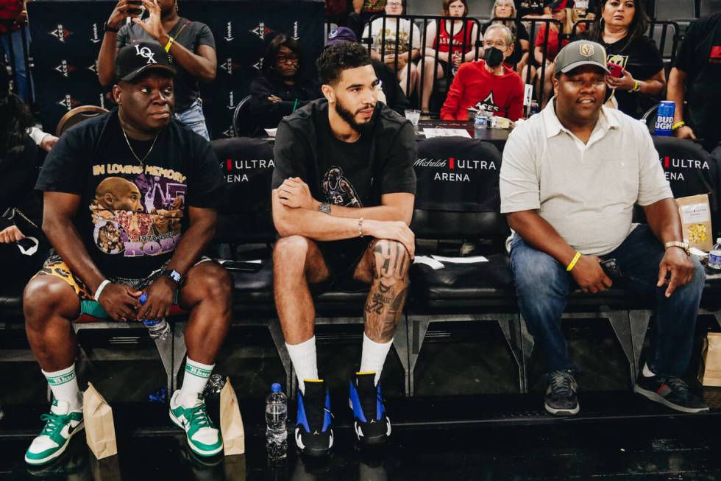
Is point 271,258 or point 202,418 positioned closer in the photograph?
point 202,418

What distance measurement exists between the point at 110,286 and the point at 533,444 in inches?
69.5

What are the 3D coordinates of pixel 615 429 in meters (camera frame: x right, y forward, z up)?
(1.05, 2.69, -0.78)

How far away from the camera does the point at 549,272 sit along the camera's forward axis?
2.77 metres

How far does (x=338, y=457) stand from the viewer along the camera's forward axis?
8.13ft

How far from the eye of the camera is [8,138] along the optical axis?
117 inches

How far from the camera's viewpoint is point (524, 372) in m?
3.00

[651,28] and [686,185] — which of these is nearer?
[686,185]

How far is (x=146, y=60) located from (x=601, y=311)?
2274mm

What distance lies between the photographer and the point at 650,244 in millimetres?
2947

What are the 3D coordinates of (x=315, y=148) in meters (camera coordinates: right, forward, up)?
(-0.19, 2.79, 0.39)

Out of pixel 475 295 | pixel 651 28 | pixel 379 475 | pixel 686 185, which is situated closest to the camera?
pixel 379 475

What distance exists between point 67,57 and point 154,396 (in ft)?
12.8

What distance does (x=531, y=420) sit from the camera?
8.98 ft

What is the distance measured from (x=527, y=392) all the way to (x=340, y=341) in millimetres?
976

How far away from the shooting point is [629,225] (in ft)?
9.86

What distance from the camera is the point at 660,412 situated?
9.19 feet

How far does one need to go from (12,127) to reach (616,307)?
2.88m

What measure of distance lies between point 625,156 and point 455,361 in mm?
1263

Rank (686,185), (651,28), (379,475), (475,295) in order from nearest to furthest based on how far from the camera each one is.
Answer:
(379,475)
(475,295)
(686,185)
(651,28)

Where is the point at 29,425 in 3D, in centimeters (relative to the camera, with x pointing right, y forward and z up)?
(-134, 265, -75)

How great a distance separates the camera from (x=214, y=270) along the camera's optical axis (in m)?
2.69

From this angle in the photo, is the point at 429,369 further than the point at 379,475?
Yes
